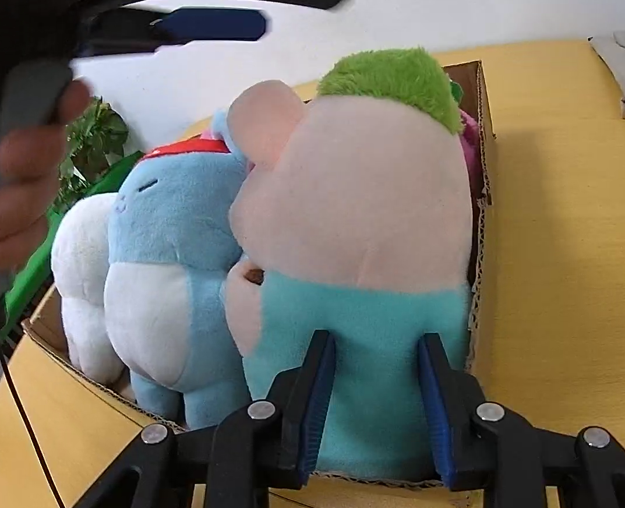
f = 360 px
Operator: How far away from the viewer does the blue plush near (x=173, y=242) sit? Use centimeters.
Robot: It's about 19 cm away.
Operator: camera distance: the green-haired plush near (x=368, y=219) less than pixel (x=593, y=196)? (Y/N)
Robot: Y
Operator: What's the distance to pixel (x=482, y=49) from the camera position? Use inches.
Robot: Depth: 23 in.
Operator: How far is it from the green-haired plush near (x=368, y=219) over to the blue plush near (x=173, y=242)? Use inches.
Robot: It's about 5 in.
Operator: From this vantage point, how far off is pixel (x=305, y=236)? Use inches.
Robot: Looks like 5 in.
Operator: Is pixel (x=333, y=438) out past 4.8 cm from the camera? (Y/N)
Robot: Y
